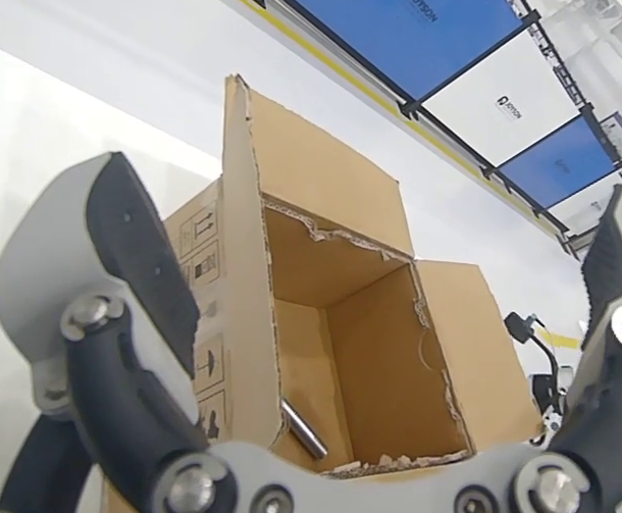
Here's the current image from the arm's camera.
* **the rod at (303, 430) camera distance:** 22 in
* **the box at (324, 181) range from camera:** 21 in
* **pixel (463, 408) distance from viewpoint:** 22 in
